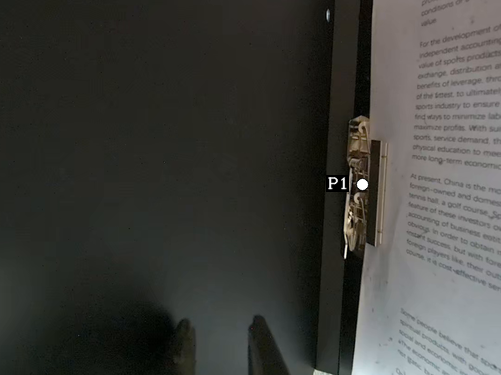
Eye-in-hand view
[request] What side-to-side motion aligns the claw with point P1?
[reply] 10.6 cm right
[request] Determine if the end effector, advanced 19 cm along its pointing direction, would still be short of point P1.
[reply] no
